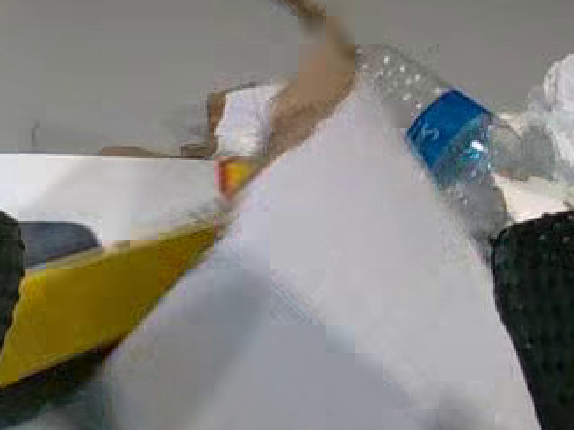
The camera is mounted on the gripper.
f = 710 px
Give me the depth of pixel (567, 125).
0.368 m
Could you tell me how far apart pixel (539, 99) and pixel (55, 230) really are?
0.263 m
Does pixel (290, 318) fall at a range of less than 0.33 m from the camera?
Yes
Which is the closer of the two, pixel (55, 230) or pixel (525, 241)?
Pixel (525, 241)
What's the depth of pixel (539, 99) in this frame?
0.382 m
Check which of pixel (422, 388) and pixel (123, 172) is farther from the camera.
Pixel (123, 172)
Kindly provide the distance between pixel (525, 241) and pixel (567, 125).
0.294 m
